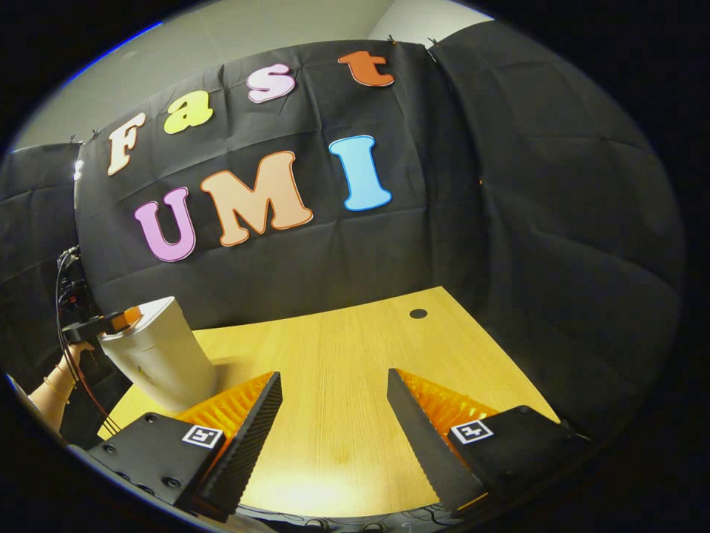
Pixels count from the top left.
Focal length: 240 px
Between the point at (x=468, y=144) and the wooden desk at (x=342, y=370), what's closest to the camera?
the wooden desk at (x=342, y=370)
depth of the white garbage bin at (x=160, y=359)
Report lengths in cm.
34.0 cm
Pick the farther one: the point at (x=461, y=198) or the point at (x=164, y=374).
the point at (x=461, y=198)
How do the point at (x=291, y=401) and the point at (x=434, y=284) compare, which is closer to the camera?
the point at (x=291, y=401)
